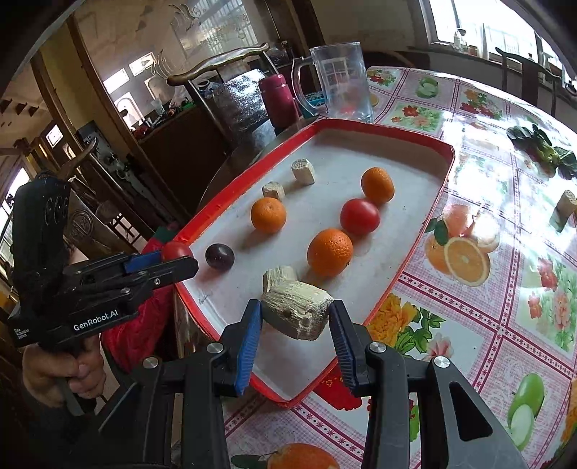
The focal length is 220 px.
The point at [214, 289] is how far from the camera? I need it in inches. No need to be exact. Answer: 8
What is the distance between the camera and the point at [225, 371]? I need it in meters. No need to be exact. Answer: 0.07
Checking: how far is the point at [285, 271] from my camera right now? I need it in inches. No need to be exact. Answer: 6
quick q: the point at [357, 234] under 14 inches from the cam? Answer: yes
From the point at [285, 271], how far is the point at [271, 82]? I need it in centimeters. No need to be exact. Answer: 46
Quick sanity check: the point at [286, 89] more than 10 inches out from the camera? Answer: yes
